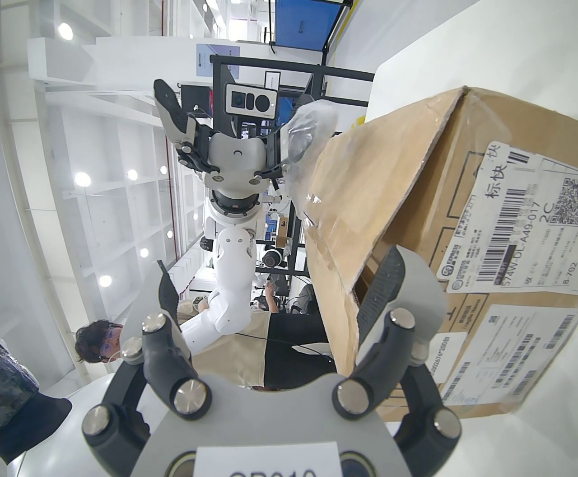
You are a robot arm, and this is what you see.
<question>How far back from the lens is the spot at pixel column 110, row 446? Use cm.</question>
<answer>about 4.6 cm</answer>
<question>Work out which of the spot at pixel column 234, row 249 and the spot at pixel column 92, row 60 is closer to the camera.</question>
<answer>the spot at pixel column 234, row 249</answer>
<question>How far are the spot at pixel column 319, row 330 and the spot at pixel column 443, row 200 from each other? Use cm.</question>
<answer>about 97.7 cm</answer>
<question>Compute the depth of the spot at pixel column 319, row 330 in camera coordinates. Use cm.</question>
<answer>about 97.4 cm</answer>
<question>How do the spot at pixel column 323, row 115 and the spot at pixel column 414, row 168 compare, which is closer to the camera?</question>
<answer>the spot at pixel column 414, row 168</answer>
